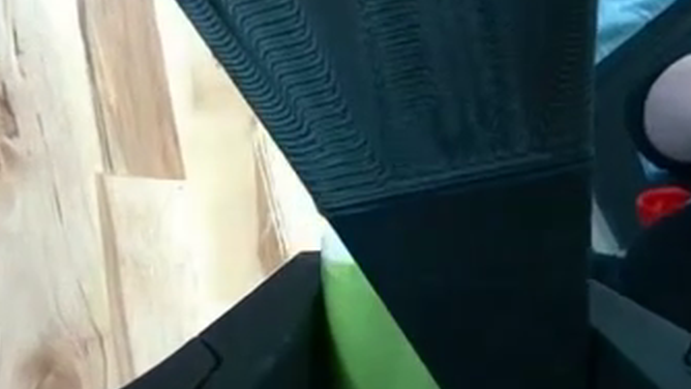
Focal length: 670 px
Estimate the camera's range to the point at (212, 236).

Approximately 32.3 centimeters

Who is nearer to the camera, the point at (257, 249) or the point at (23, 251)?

The point at (23, 251)

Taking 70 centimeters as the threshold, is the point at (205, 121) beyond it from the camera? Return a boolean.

False

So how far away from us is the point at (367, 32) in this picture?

Approximately 6.0 centimeters

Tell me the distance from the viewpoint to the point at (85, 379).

Approximately 25.6 centimeters

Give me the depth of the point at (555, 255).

Approximately 6.8 centimeters

